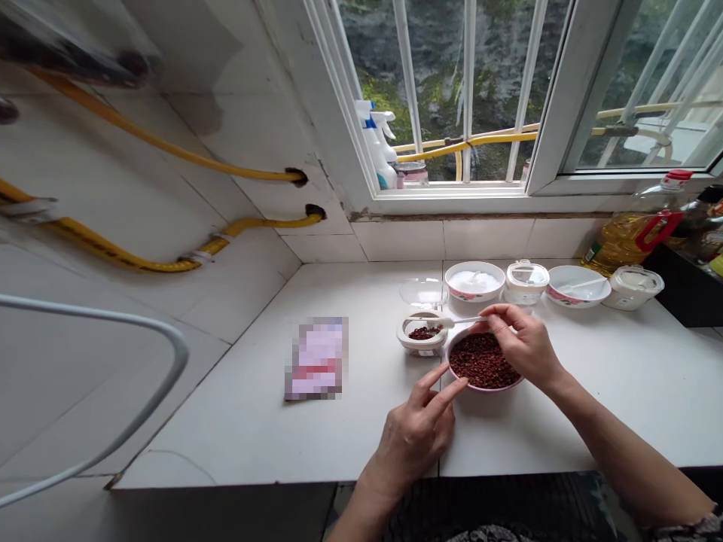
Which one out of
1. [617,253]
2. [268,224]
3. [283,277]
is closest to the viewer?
[617,253]

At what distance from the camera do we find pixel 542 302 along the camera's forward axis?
15.03 inches

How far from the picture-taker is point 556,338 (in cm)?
32.7

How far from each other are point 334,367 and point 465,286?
0.864ft

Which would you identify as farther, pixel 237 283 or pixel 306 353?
pixel 237 283

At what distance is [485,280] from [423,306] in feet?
0.485

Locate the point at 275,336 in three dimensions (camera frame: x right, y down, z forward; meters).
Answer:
(-0.139, 0.155, 0.513)

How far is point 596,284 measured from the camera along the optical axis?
1.105 feet

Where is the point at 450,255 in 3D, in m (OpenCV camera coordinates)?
(0.211, -0.053, 0.558)

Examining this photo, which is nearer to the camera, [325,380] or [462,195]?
[325,380]

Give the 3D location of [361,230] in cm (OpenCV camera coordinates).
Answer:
(0.4, -12.0, 56.5)

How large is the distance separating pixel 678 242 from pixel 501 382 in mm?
489

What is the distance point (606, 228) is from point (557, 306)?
9.48 inches

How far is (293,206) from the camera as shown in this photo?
559 millimetres

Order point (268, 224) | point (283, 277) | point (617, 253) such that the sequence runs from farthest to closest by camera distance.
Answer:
point (283, 277), point (268, 224), point (617, 253)

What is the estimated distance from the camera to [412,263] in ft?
1.982

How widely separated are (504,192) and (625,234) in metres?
0.268

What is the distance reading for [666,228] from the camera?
24.4 cm

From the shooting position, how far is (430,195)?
0.496 metres

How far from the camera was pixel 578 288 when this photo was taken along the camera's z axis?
357mm

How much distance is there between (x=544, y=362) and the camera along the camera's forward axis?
0.639 feet

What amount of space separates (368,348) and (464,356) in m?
0.172
